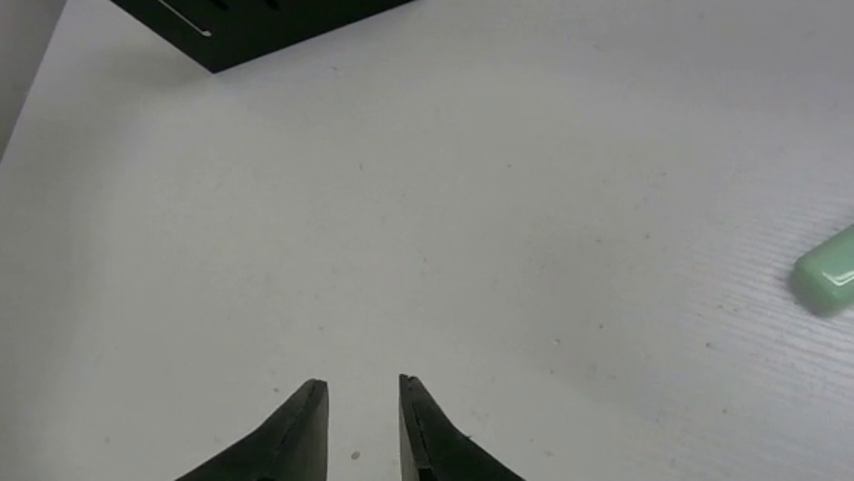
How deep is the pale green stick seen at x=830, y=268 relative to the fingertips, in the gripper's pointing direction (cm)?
7.1 cm forward.

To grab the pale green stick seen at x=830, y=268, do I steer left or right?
That's right.

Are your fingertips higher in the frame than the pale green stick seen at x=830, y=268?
No.

